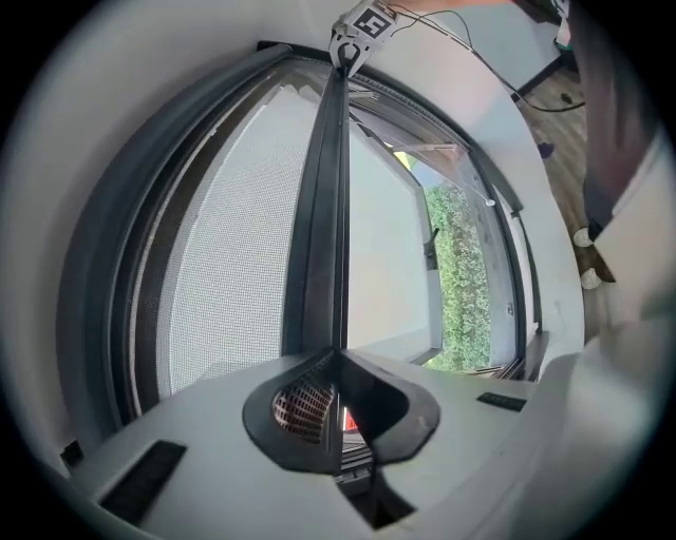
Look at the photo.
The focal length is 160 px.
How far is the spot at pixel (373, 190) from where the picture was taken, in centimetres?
about 47.0 cm

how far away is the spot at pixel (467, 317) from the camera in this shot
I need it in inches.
about 110.7 in

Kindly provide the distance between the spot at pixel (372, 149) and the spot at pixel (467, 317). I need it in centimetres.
about 379.8 cm

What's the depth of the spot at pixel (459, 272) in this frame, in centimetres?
about 311.3 cm

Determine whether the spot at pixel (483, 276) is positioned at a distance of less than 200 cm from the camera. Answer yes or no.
no

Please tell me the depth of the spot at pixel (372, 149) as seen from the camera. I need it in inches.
about 20.9 in

